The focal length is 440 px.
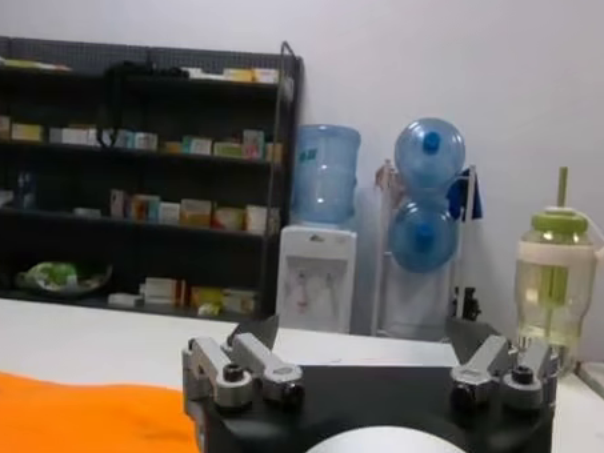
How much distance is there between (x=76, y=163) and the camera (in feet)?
7.435

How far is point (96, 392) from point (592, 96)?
2.163 metres

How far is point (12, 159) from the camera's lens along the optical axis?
91.32 inches

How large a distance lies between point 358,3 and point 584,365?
72.69 inches

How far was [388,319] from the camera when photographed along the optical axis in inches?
80.68

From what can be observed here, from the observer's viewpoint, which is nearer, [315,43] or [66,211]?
[315,43]

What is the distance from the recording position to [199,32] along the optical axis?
6.982ft

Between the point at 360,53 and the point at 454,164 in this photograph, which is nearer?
the point at 454,164

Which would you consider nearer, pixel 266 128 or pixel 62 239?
pixel 266 128

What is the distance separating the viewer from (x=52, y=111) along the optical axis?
7.424 ft

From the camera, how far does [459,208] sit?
66.61 inches

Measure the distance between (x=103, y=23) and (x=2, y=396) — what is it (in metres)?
2.199

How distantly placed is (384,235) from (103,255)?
1402 millimetres

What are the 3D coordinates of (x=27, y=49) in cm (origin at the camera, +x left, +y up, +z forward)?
(135.5, 87.7, 227.5)

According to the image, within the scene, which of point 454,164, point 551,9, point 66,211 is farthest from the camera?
point 66,211

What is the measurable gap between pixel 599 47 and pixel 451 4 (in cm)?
68.4

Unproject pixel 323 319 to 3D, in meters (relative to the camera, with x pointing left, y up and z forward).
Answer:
(-0.089, -0.369, 1.746)

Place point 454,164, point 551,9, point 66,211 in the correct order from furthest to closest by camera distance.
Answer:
point 66,211
point 551,9
point 454,164

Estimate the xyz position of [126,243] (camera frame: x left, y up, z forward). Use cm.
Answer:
(85.6, -8.1, 222.6)

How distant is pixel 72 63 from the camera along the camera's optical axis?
7.350 feet

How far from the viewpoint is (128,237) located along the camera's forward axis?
7.293 ft

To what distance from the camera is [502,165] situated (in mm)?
1915

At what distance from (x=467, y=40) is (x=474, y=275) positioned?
42.30 inches
